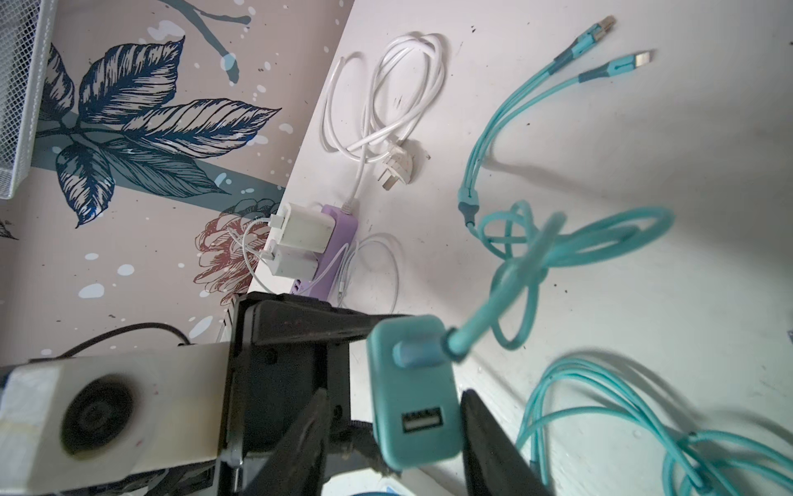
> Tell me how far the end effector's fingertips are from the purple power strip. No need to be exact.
284mm
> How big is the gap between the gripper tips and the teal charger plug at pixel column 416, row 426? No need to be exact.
13mm
